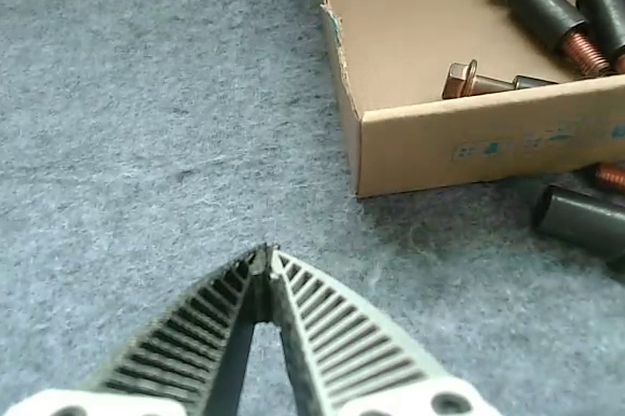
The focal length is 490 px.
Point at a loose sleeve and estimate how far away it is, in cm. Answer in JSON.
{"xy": [590, 220], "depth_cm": 16.3}
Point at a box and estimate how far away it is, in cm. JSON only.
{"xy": [472, 139], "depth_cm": 15.9}
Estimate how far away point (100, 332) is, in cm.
17.6
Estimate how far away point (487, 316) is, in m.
0.164
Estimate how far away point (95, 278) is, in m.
0.187
